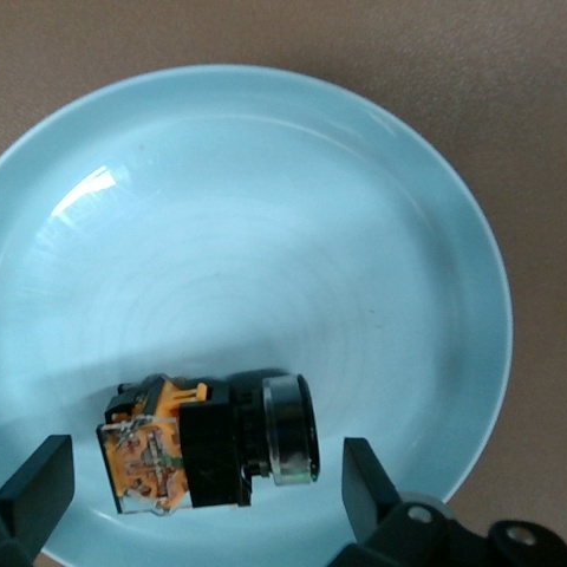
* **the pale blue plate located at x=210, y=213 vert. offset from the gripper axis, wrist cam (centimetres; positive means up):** 8.7
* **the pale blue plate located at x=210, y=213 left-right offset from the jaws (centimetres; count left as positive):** -0.2
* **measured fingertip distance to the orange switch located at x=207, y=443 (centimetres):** 3.1
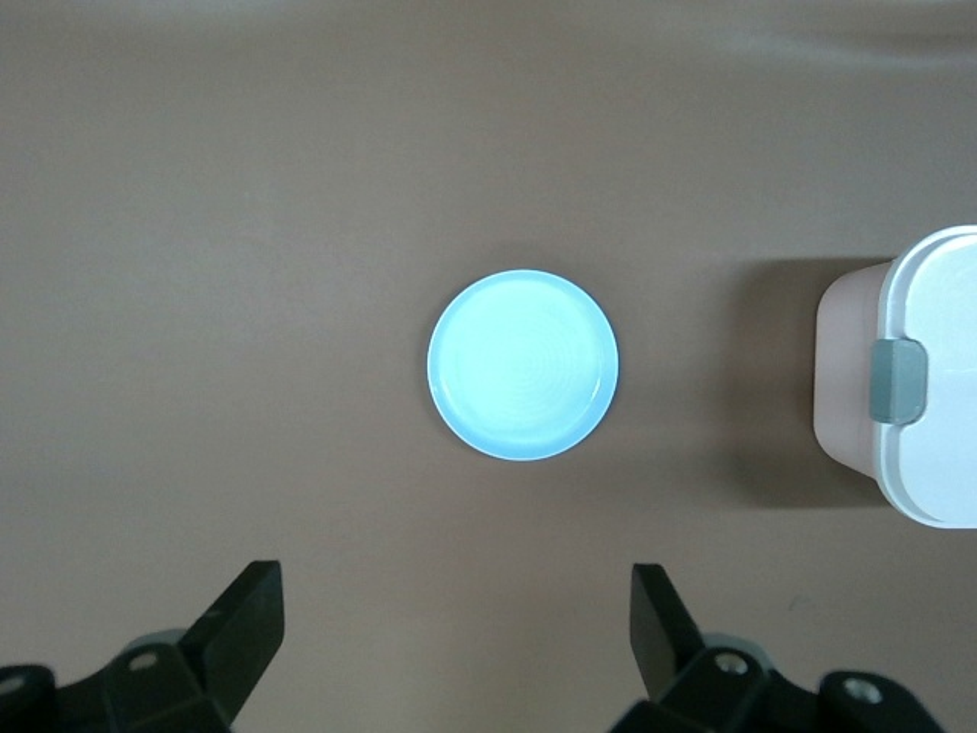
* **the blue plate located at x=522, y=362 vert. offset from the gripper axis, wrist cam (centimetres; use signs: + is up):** 3.5
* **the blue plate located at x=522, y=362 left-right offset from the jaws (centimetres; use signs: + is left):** -3.9
